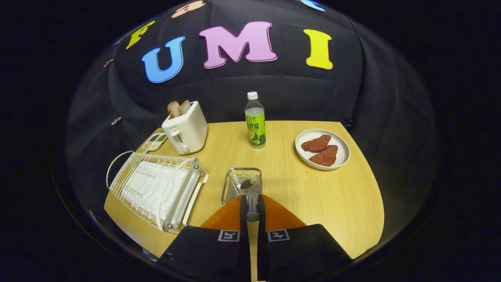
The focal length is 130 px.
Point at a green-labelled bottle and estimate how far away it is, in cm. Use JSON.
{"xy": [255, 123], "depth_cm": 37.6}
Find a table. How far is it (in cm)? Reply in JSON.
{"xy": [344, 196], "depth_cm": 25.4}
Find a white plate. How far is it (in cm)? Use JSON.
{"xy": [341, 146], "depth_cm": 38.3}
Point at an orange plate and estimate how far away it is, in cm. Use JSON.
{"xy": [282, 220], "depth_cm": 8.4}
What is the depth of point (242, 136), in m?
0.516
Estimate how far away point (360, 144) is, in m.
0.650
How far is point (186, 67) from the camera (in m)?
0.468
